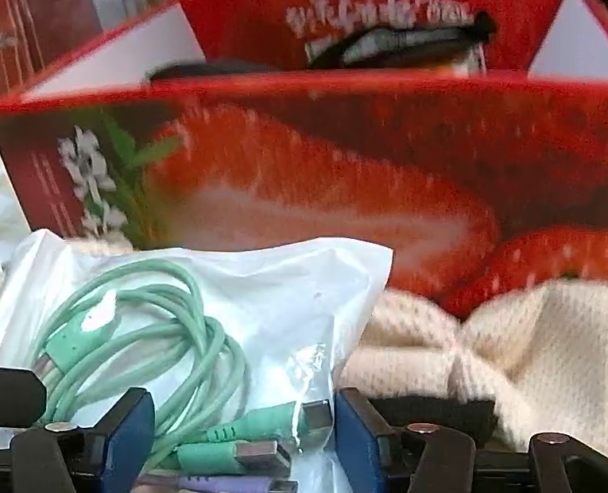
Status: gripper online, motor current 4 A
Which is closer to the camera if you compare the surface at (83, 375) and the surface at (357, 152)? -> The surface at (83, 375)
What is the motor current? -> 4 A
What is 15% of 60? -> 15% of 60 is 9.
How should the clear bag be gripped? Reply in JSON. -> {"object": "clear plastic bag", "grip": "pinch a loose edge of the plastic", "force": "gentle", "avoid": "squeezing the connectors"}
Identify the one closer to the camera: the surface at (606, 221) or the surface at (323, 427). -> The surface at (323, 427)
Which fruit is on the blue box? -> The box is red, and shows strawberries.
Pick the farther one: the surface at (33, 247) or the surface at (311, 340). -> The surface at (33, 247)
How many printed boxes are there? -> There is one printed box.
